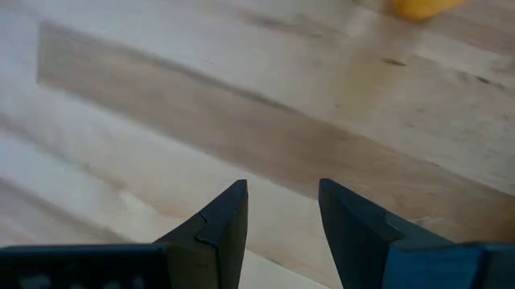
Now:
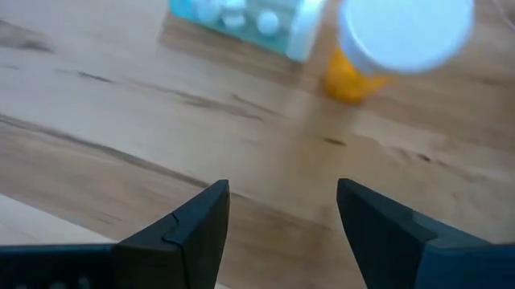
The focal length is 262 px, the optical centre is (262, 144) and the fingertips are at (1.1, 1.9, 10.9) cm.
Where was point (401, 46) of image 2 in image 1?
out of view
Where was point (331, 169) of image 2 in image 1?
[386, 90]
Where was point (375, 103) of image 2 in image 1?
[441, 22]
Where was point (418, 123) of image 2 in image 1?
[484, 44]
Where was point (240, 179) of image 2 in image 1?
[296, 97]
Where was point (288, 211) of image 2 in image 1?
[342, 127]
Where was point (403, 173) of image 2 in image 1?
[456, 96]
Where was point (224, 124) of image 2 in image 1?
[287, 44]
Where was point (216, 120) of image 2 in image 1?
[280, 40]
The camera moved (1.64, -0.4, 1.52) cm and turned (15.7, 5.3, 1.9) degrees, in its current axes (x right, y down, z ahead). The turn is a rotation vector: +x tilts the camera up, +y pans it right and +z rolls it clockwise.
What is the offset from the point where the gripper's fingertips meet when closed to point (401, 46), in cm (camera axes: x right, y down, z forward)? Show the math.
Match in image 1: out of view, so can't triangulate
Estimated depth: about 5.6 cm
Right of the camera = (x - centre x) * depth / focal length = (401 - 262) * 5.6 / 262 = 3.0 cm
Down from the camera = (y - centre y) * depth / focal length = (46 - 144) * 5.6 / 262 = -2.1 cm
Offset = (right, down, depth) - fingertips = (3.0, -2.1, 5.6) - (1.1, 1.9, 10.9) = (1.9, -4.0, -5.3) cm
Between the fingers? no
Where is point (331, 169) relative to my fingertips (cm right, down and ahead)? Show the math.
Match in image 1: (386, 90)
Lens distortion: small
With the camera's turn undone = (386, 90) rotated by (-15.7, -5.3, -1.9) degrees = (355, 160)
Shift in x = 355 - 331 = 24 px
Pixels from centre = 355 - 262 = 93 px
Depth = (focal length * move right - pixels from centre * move ahead) / shift = (262 * 1.64 - 93 * 1.52) / 24 = (429.68 - 141.36) / 24 = 288.32 / 24 = 12.0 cm
Right of the camera = (x - centre x) * depth / focal length = (331 - 262) * 12.0 / 262 = 3.2 cm
Down from the camera = (y - centre y) * depth / focal length = (169 - 144) * 12.0 / 262 = 1.1 cm
Offset = (right, down, depth) - fingertips = (3.2, 1.1, 12.0) - (1.1, 1.9, 10.9) = (2.1, -0.8, 1.1) cm
Between the fingers? maybe
